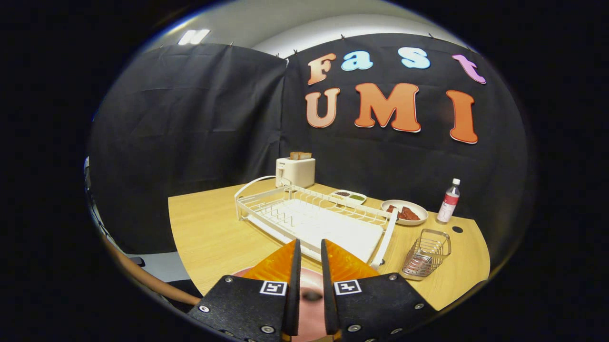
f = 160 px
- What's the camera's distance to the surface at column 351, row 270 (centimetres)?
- 8.5 centimetres
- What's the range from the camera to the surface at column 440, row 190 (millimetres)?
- 510 millimetres
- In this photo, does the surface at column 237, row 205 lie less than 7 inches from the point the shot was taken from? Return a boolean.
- false
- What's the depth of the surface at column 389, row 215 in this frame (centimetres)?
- 35.5 centimetres
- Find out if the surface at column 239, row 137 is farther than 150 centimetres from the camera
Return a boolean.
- false
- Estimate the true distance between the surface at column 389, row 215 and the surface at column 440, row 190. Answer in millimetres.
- 410 millimetres
